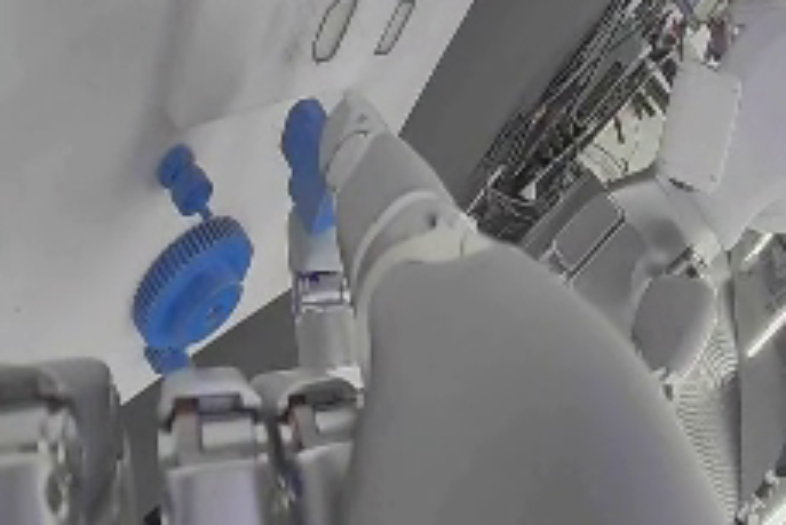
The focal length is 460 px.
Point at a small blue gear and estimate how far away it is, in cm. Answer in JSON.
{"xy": [193, 286], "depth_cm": 18.4}
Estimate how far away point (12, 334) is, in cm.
12.1
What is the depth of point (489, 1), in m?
0.250
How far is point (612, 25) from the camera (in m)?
0.514
